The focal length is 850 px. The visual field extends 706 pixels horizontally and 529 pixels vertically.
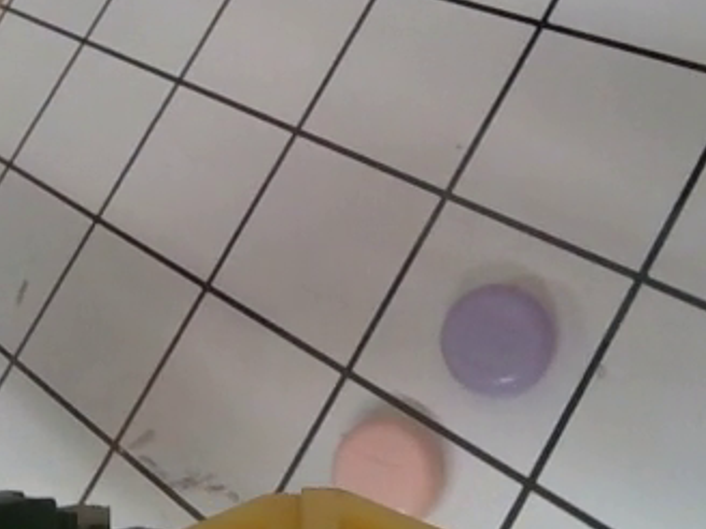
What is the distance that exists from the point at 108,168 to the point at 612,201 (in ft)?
0.995

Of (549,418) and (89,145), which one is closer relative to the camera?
(549,418)

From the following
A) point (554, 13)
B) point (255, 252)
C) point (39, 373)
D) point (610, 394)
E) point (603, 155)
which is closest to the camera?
point (610, 394)

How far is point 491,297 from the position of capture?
380 mm

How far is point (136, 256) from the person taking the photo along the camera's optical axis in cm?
49.3

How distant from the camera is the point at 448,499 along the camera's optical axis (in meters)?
0.381

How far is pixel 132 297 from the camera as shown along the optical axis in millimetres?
486

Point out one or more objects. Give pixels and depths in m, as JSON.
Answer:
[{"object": "pink disc", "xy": [388, 456], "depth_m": 0.376}, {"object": "purple disc", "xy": [496, 340], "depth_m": 0.373}]

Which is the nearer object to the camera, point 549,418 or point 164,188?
point 549,418

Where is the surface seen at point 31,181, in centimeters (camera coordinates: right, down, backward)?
(-21.5, -5.5, -55.1)

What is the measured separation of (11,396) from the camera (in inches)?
19.70

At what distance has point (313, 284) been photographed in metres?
0.441

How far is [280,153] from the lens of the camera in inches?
18.68

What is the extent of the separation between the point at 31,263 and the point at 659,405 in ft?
1.228

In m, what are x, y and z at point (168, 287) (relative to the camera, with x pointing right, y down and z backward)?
(-0.104, 0.013, -0.477)

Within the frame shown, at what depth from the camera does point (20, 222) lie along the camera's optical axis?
0.542 metres

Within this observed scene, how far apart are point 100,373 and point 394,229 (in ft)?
0.621

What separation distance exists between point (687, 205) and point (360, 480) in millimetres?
185
